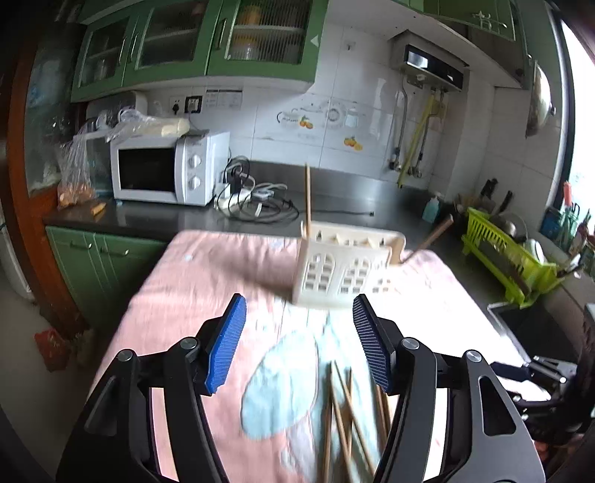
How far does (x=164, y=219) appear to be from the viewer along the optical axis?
2.125 ft

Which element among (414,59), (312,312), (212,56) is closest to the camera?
(312,312)

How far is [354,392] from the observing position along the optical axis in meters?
0.264

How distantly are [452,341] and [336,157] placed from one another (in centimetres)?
93.7

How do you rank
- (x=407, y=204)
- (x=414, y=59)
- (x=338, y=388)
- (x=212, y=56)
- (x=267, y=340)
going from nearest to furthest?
(x=338, y=388) → (x=267, y=340) → (x=212, y=56) → (x=414, y=59) → (x=407, y=204)

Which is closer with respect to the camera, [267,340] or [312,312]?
[267,340]

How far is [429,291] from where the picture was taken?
0.495m

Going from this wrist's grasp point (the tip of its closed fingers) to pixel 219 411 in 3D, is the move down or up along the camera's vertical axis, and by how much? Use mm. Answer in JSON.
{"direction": "down", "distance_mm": 176}

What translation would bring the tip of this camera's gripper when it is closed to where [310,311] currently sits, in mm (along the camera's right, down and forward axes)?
(19, 94, 267)

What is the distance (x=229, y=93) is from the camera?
33.67 inches

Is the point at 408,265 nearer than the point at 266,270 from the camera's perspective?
No

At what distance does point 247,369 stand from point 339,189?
0.981m

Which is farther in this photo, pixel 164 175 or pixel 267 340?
pixel 164 175

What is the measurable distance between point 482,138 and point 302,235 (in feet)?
4.019

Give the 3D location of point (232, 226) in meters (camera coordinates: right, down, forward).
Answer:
(-0.205, -0.043, 0.672)

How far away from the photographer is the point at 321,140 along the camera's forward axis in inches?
39.86

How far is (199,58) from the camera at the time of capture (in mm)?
525

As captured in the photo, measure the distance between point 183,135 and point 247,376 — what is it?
70.2 cm

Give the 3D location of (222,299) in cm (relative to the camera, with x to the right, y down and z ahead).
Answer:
(-13.8, 10.6, 38.4)

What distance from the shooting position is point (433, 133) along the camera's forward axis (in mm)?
981

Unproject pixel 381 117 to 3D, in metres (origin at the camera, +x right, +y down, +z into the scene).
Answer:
(0.401, -0.601, 0.962)

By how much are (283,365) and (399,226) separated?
791 mm

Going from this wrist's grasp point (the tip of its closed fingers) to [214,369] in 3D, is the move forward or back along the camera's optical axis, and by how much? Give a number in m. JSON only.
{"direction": "back", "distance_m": 0.065}

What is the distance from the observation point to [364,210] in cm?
100.1

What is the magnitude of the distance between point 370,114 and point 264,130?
1.702 feet

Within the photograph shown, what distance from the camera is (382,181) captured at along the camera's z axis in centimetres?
111.3

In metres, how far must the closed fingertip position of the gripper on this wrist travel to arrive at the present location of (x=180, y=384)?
0.087
